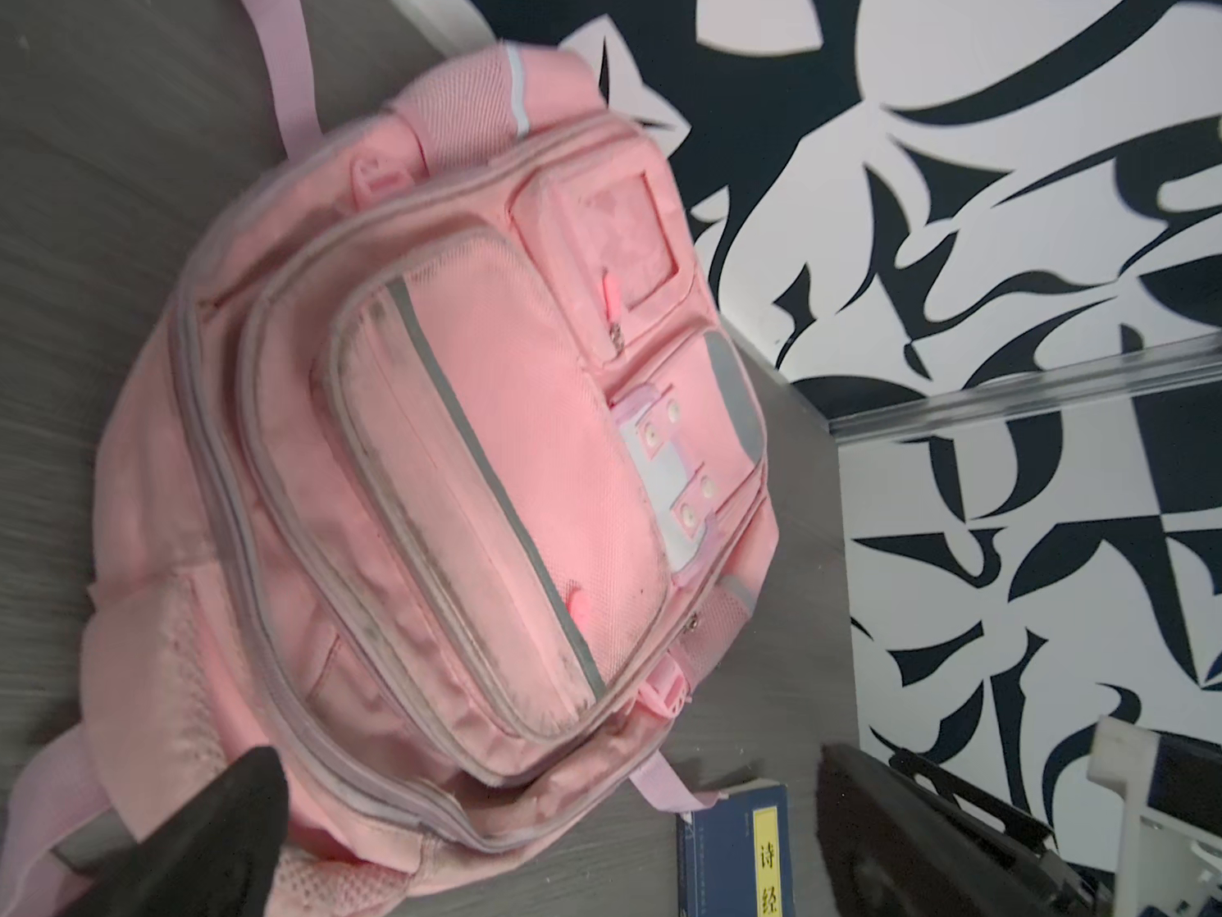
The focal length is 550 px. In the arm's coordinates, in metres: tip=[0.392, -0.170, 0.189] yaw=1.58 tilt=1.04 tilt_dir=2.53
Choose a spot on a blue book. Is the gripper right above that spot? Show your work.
Blue book: pixel (734, 862)
Where the gripper would land: (286, 734)
Error right in the picture: about 0.363 m
Error up in the picture: about -0.113 m
Picture right, in the arm's axes = (cos(yaw), sin(yaw)) = (cos(1.58), sin(1.58)) = (-0.009, 1.000)
Picture up, in the arm's axes = (-sin(yaw), cos(yaw)) = (-1.000, -0.009)
Move = error right * picture right + error up * picture up = 0.363 * (-0.009, 1.000) + (-0.113) * (-1.000, -0.009) = (0.110, 0.364) m
Goal = tip + move = (0.392, -0.170) + (0.110, 0.364) = (0.502, 0.194) m
Distance to move = sqrt(0.110^2 + 0.364^2) = 0.380 m
Lined up (within 0.02 m)? 0.380 >= 0.02, so no
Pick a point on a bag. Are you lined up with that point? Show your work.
Bag: pixel (434, 520)
Where the gripper would land: (286, 734)
Error right in the picture: about 0.052 m
Error up in the picture: about 0.071 m
Picture right, in the arm's axes = (cos(yaw), sin(yaw)) = (cos(1.58), sin(1.58)) = (-0.009, 1.000)
Picture up, in the arm's axes = (-sin(yaw), cos(yaw)) = (-1.000, -0.009)
Move = error right * picture right + error up * picture up = 0.052 * (-0.009, 1.000) + 0.071 * (-1.000, -0.009) = (-0.071, 0.051) m
Goal = tip + move = (0.392, -0.170) + (-0.071, 0.051) = (0.321, -0.119) m
Distance to move = sqrt((-0.071)^2 + 0.051^2) = 0.087 m
Lined up (within 0.02 m)? 0.087 >= 0.02, so no
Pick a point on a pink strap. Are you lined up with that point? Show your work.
Pink strap: pixel (280, 48)
Where the gripper would land: (286, 734)
Error right in the picture: about -0.028 m
Error up in the picture: about 0.265 m
Picture right, in the arm's axes = (cos(yaw), sin(yaw)) = (cos(1.58), sin(1.58)) = (-0.009, 1.000)
Picture up, in the arm's axes = (-sin(yaw), cos(yaw)) = (-1.000, -0.009)
Move = error right * picture right + error up * picture up = -0.028 * (-0.009, 1.000) + 0.265 * (-1.000, -0.009) = (-0.265, -0.030) m
Goal = tip + move = (0.392, -0.170) + (-0.265, -0.030) = (0.127, -0.200) m
Distance to move = sqrt((-0.265)^2 + (-0.030)^2) = 0.267 m
Lined up (within 0.02 m)? 0.267 >= 0.02, so no
